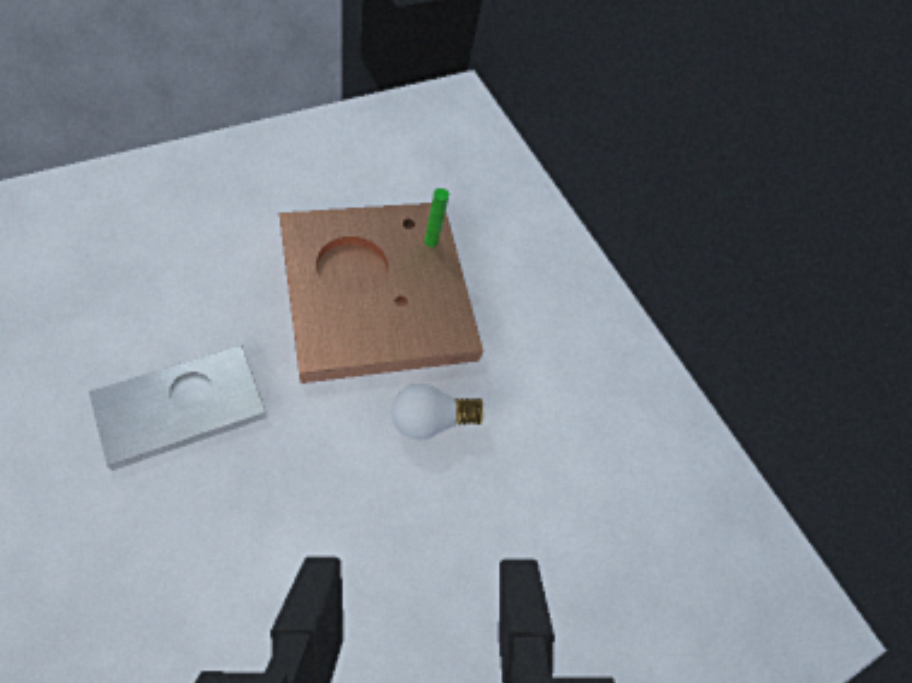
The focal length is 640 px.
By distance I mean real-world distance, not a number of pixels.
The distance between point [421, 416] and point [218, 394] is 5 in.
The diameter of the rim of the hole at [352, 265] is 2 in.
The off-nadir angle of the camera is 30 deg.
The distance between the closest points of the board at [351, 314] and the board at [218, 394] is 1 in.
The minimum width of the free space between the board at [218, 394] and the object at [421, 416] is 3 in.
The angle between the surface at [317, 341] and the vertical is 90 deg.
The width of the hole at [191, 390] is 1 in.
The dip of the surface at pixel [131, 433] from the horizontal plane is 0 deg.
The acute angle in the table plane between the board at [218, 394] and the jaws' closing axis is 25 deg.
